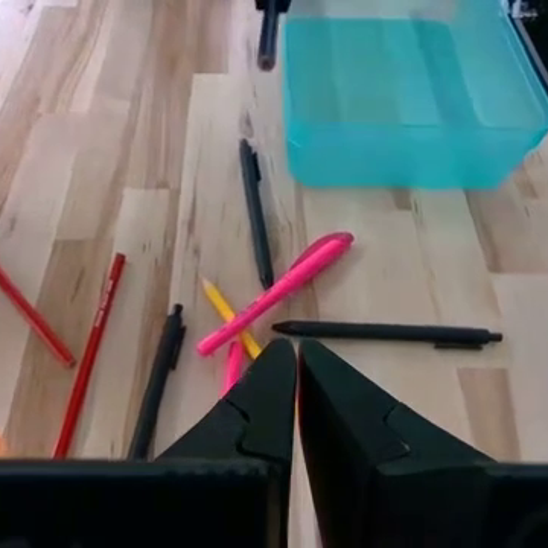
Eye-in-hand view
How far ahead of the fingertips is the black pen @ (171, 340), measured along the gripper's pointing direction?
7.1 in forward.
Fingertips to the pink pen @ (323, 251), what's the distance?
The pink pen @ (323, 251) is 9.2 in away.
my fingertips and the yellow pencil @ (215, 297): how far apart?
About 8.7 in straight-line.
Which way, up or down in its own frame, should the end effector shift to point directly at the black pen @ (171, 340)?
To aim directly at the black pen @ (171, 340), the end effector must shift, in its own frame, down.
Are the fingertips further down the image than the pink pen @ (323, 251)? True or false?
True.
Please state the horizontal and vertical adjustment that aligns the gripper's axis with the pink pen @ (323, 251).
In the end effector's frame, pointing the fingers straight at the pink pen @ (323, 251) calls for a shift of 1.3 in right and 1.7 in down.
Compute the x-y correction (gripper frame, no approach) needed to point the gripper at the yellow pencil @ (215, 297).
The gripper should go 1.5 in left and 2.7 in down.
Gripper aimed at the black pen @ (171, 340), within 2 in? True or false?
False
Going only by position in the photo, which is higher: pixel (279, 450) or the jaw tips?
The jaw tips are higher in the photo.
